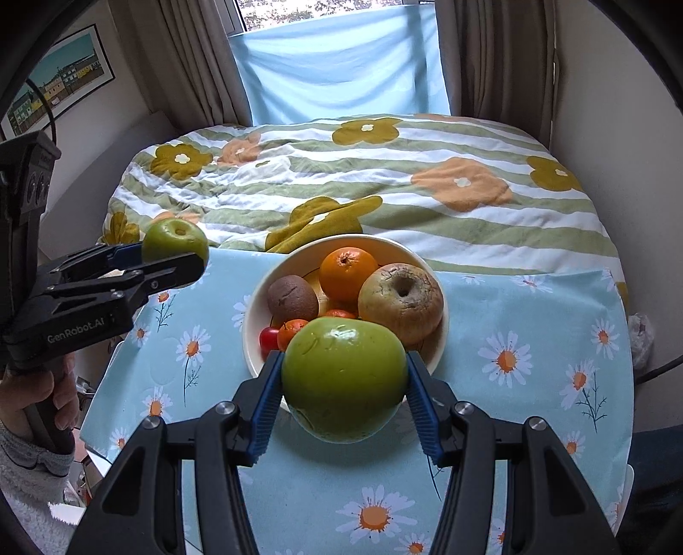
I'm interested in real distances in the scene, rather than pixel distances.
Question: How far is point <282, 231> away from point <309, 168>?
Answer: about 29.4 centimetres

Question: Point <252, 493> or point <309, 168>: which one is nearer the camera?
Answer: point <252, 493>

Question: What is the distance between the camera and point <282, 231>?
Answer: about 65.2 centimetres

